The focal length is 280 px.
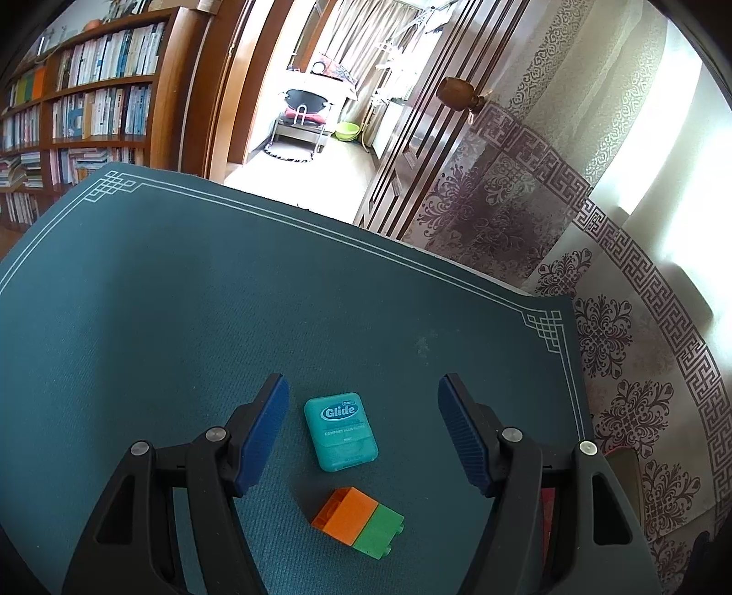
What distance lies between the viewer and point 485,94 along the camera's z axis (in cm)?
25.8

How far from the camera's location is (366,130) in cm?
355.0

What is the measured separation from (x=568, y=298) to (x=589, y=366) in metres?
0.118

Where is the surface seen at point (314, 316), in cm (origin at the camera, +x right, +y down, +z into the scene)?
(-4.0, 0.9, 23.4)

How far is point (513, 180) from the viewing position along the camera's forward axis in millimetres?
285

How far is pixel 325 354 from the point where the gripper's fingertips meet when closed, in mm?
88

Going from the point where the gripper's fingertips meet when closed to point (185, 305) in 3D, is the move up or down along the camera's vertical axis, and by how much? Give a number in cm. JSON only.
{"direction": "up", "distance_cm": 3.5}

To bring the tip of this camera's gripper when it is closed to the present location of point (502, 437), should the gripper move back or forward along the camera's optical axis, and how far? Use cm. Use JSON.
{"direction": "back", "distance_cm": 5.9}

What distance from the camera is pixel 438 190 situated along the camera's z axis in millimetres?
323

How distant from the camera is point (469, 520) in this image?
0.158 meters

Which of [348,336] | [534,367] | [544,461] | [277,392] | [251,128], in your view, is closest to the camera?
[544,461]

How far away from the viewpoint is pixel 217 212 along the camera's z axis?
0.270 meters

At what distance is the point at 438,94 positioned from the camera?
1.030 feet

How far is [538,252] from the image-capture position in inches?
14.27

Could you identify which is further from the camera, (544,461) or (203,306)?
(203,306)

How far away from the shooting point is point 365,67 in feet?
10.089

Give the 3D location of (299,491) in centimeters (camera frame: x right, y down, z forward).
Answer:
(-3.8, 11.5, 14.3)

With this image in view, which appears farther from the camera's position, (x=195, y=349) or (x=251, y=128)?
(x=251, y=128)

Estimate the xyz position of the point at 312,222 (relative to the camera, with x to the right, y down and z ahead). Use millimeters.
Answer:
(-57, -97, 315)

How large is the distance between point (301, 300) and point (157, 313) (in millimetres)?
124

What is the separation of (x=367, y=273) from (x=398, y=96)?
4.086m

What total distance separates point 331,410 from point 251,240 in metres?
0.186

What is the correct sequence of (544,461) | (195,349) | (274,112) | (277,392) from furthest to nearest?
(274,112)
(195,349)
(277,392)
(544,461)

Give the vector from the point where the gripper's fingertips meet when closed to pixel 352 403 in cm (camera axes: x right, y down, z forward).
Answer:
(-0.6, 3.0, 4.7)

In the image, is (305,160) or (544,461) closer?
(544,461)

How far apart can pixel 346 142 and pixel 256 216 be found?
3859mm

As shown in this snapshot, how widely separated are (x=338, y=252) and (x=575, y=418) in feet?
1.215
